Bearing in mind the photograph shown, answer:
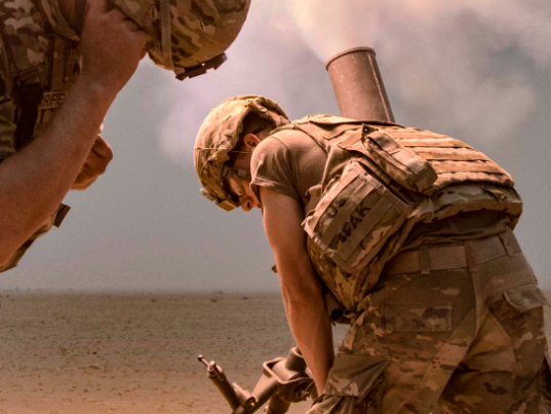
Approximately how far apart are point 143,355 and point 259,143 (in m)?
11.3

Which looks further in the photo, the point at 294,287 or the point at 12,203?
the point at 294,287

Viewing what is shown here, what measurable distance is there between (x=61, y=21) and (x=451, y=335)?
1.36 m

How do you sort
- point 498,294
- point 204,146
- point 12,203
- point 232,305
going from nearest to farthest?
point 12,203 → point 498,294 → point 204,146 → point 232,305

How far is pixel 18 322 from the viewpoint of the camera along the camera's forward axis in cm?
2233

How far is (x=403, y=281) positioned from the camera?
2645 millimetres

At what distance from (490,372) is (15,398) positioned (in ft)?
24.6

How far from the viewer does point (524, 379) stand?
2.65 metres

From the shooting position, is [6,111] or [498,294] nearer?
[6,111]

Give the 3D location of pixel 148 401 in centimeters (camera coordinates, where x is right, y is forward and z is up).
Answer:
(-123, 917, -188)

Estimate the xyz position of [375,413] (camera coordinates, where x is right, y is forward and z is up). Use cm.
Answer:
(28, 259, -58)

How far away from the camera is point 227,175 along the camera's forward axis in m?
3.28

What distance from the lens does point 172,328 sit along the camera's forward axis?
20694mm

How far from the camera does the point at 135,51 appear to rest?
6.42 ft

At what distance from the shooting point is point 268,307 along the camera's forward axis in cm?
3214

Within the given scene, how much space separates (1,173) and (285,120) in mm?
1752

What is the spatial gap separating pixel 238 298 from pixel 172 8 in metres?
40.9

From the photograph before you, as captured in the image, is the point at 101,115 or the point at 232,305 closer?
the point at 101,115

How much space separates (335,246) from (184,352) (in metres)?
12.5

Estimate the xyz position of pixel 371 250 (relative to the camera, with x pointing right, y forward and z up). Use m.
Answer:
(0.28, 2.61, -0.12)

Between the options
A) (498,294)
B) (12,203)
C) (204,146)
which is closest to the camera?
(12,203)

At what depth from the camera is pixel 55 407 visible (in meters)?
8.77

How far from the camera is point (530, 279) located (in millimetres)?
2702
